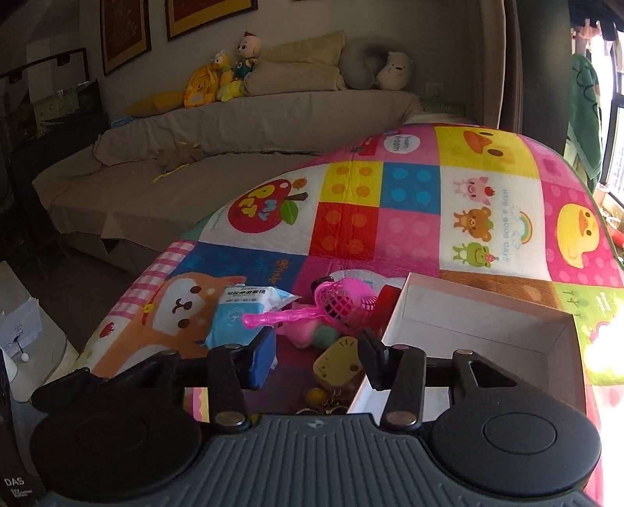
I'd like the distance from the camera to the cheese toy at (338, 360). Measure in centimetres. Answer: 25.4 centimetres
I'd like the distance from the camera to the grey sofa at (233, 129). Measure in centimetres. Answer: 125.7 centimetres
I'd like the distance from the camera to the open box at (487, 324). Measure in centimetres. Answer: 26.9 centimetres
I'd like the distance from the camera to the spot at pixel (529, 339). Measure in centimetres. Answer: 25.1 centimetres
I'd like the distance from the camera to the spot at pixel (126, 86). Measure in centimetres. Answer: 156.8 centimetres
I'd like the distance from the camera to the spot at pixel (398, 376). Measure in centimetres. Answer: 7.5 centimetres
